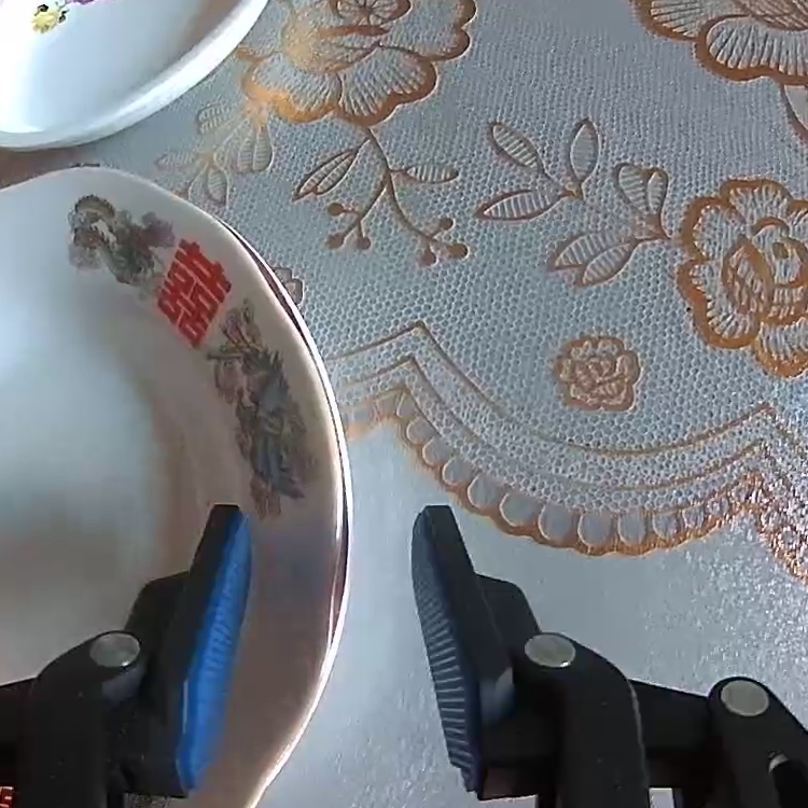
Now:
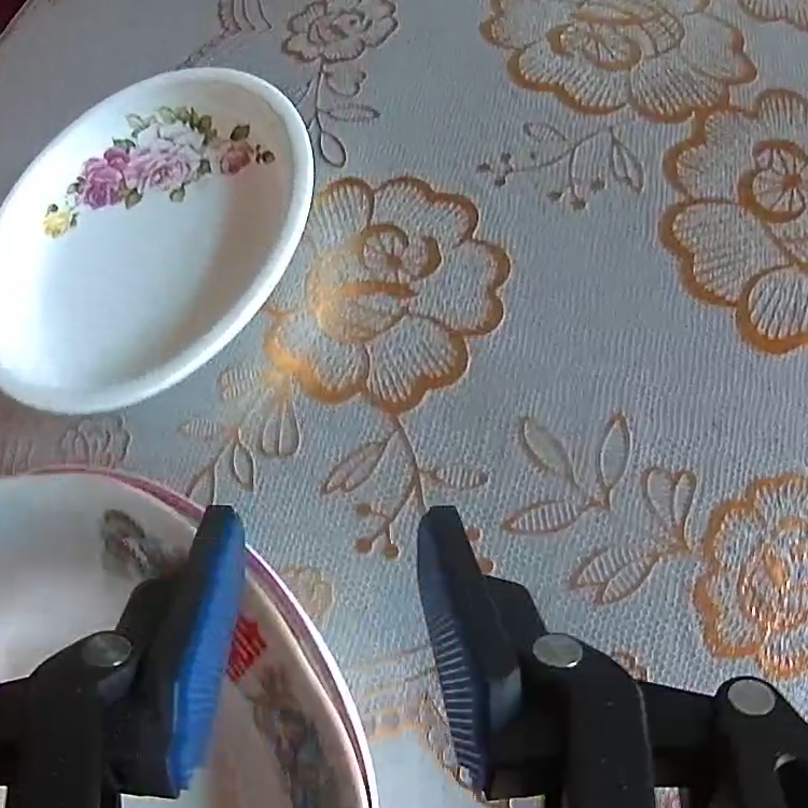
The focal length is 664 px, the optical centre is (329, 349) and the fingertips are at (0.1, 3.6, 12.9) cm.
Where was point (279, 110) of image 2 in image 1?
out of view
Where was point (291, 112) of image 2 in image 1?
out of view
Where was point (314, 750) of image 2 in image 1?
[280, 394]
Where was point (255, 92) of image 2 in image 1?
out of view
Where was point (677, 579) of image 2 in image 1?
[658, 264]
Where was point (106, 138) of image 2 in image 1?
out of view
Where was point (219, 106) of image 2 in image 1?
out of view
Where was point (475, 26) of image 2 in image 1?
out of view
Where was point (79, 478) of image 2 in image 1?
[52, 177]
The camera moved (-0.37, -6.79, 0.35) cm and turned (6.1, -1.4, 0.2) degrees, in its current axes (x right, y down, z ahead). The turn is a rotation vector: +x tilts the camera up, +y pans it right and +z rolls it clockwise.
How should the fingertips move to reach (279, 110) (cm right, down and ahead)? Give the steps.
Same point in image 1: out of view, so can't triangulate
Estimated depth ≈ 23.1 cm
Right of the camera ≈ -1.8 cm
Down from the camera ≈ -8.7 cm
Offset = (right, down, depth) − fingertips = (-1.8, -8.7, 23.1) − (0.1, 3.6, 12.9) = (-1.9, -12.3, 10.2) cm
If I closed now, would that point be between the fingertips? no
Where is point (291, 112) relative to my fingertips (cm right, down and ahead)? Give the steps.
Same point in image 1: out of view, so can't triangulate
Estimated depth ≈ 22.9 cm
Right of the camera ≈ -1.4 cm
Down from the camera ≈ -8.6 cm
Offset = (right, down, depth) − fingertips = (-1.4, -8.6, 22.9) − (0.1, 3.6, 12.9) = (-1.5, -12.2, 10.0) cm
If I closed now, would that point be between the fingertips? no
